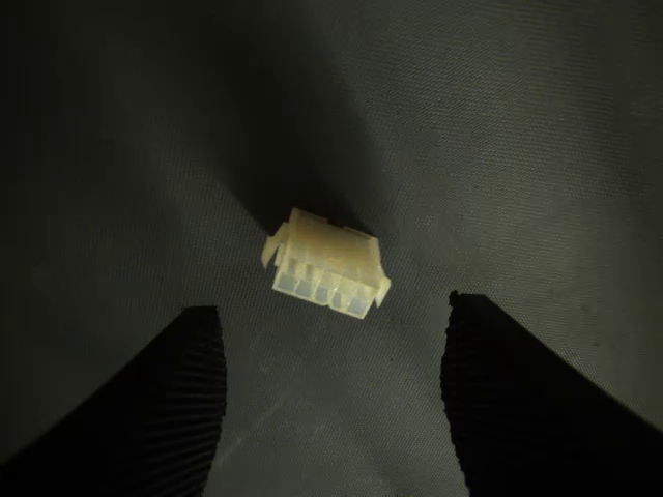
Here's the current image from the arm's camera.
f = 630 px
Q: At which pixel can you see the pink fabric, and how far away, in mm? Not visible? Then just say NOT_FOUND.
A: NOT_FOUND
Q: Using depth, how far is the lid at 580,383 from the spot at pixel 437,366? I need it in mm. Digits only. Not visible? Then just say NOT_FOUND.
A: NOT_FOUND
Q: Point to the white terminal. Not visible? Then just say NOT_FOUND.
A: 324,266
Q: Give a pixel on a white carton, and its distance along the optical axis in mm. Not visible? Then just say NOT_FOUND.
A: NOT_FOUND
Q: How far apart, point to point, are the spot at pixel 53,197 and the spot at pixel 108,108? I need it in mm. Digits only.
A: 29
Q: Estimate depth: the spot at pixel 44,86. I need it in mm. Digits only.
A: 148
